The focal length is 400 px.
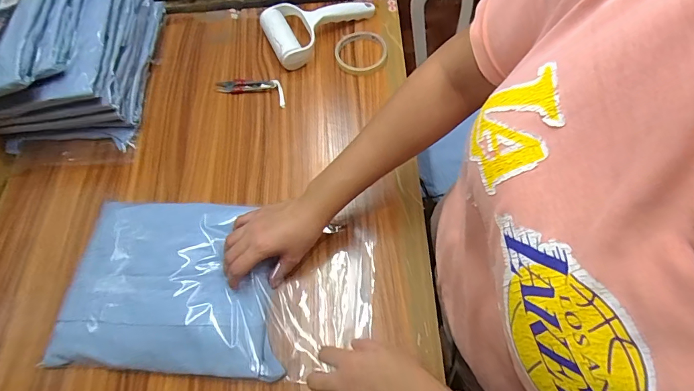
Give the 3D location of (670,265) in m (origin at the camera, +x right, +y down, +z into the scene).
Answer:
(0.130, 0.028, 0.157)

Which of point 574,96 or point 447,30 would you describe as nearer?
point 574,96

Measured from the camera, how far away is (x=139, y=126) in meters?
0.627

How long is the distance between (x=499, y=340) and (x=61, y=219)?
58.8cm

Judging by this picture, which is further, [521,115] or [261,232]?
[261,232]

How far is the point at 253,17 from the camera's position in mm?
711

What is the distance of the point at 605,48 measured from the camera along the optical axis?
18.1cm

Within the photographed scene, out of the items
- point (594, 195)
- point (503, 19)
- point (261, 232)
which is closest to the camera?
point (594, 195)

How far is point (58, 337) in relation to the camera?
477mm

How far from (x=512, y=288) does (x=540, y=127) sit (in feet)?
0.289

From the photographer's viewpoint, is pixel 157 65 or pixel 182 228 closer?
pixel 182 228

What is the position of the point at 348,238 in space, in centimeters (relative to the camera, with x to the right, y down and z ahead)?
(0.2, 5.7, 53.3)

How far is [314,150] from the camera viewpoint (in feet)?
1.926

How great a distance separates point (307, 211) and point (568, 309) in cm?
31.8

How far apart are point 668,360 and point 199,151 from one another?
58.7 centimetres

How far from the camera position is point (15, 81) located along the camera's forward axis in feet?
1.599

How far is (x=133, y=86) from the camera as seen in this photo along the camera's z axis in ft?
1.997

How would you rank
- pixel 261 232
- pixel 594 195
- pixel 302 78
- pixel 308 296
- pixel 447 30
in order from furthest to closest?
pixel 447 30, pixel 302 78, pixel 308 296, pixel 261 232, pixel 594 195

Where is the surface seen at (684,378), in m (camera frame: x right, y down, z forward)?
(0.123, 0.067, 0.144)

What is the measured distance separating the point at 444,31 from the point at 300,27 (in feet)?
5.302

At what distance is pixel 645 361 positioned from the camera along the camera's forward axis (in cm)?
15.6

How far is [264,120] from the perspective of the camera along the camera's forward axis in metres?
0.623

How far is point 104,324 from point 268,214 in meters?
0.227
